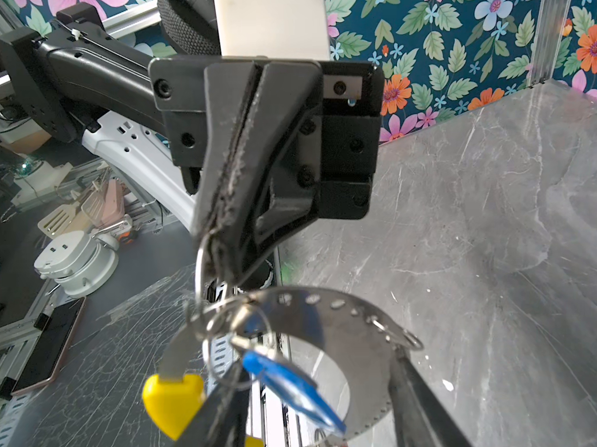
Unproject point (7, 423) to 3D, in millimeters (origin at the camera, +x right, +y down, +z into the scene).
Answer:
(-473, 304, 544)

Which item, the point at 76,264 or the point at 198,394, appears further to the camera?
the point at 76,264

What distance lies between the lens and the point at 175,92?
5.10 inches

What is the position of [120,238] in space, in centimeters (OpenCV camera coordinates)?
(-44.0, 3.2, 77.6)

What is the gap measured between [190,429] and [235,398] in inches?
0.74

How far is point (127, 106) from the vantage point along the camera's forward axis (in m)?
0.281

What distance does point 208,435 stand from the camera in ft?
0.224

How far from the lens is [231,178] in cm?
8.5

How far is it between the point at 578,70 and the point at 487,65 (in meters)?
0.184

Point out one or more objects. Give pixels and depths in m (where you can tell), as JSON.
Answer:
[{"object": "table", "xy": [539, 246], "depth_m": 0.419}, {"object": "keyring", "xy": [332, 305]}]

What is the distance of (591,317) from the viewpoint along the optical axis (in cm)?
34.4

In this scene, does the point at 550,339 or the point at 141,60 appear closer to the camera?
the point at 141,60

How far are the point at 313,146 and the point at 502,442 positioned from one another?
1.214ft

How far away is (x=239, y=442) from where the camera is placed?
0.094m

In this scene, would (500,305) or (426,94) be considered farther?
(426,94)

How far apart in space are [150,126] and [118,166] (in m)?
0.129

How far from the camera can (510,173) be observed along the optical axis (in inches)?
20.45

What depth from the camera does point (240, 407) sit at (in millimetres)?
90
